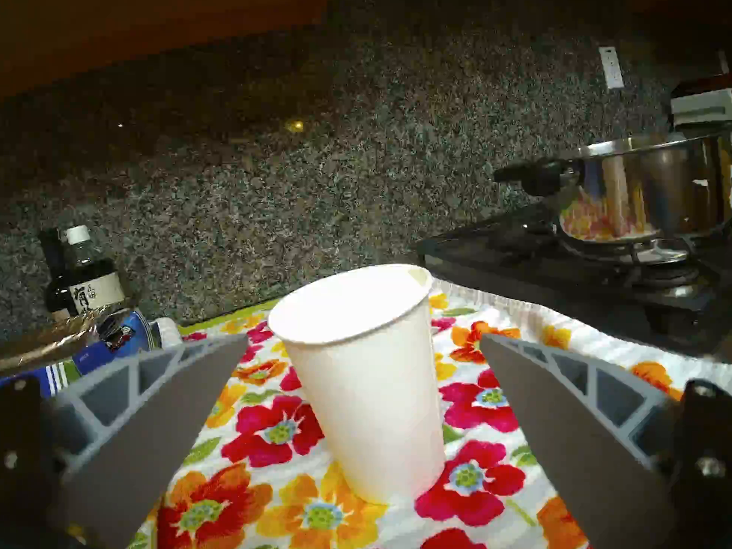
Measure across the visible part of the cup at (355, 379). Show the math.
Real size: about 12.4 cm
Endpoints: (348, 271), (363, 499)
Size in the image = sqrt((363 - 348)^2 + (499 - 271)^2) = 228 px
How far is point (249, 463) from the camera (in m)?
0.226
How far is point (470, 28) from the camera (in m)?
0.723
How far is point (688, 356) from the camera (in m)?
0.202
